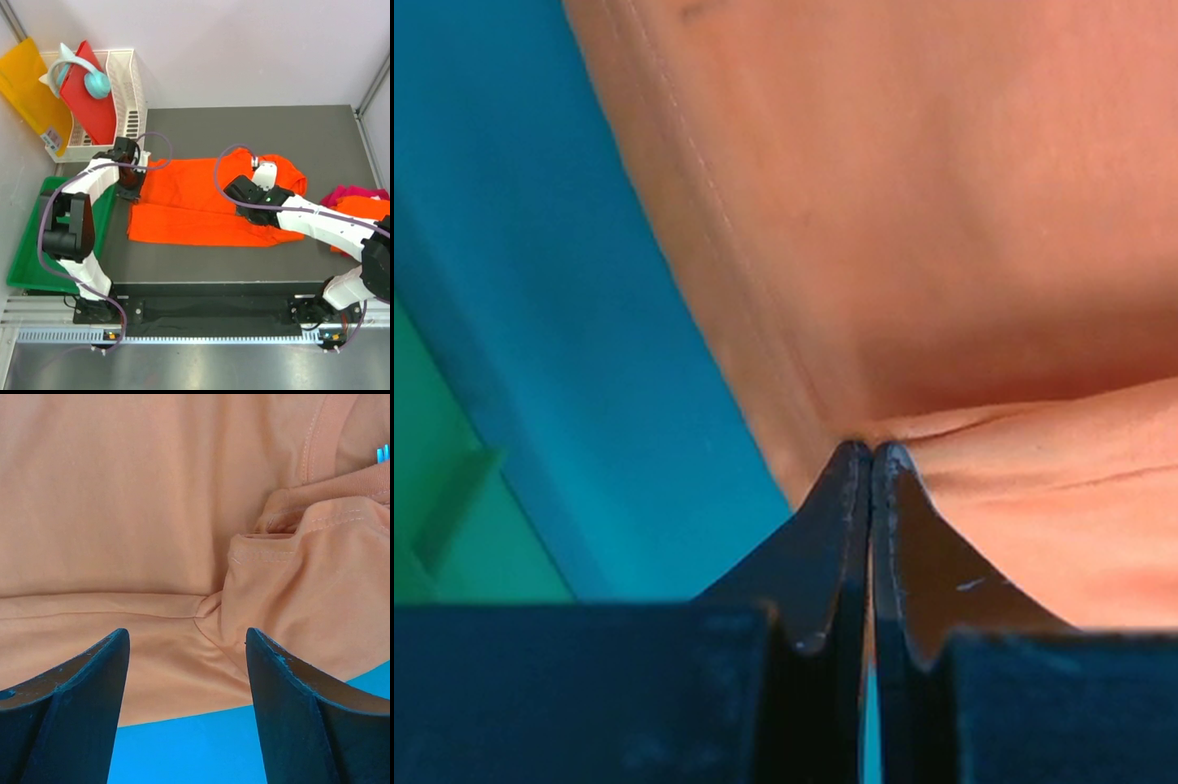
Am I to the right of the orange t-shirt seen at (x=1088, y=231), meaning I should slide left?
no

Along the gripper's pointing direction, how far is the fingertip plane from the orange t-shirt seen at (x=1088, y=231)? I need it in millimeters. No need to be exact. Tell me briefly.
Still 36 millimetres.

